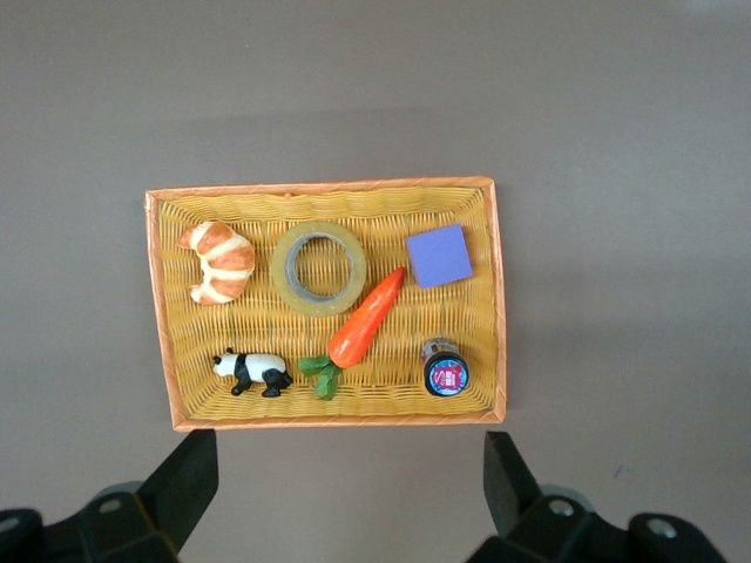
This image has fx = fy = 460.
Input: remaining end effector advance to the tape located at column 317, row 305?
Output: about 14.3 inches
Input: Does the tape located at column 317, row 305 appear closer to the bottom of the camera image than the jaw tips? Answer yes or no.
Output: no
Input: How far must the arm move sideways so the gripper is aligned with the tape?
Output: 2.4 inches to the left
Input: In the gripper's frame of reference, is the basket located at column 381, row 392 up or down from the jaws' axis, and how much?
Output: 4.2 inches down
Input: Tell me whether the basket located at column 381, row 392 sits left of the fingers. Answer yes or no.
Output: no
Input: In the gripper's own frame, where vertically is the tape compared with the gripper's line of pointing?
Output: 0.3 inches up
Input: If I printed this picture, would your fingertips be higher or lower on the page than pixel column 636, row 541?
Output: higher
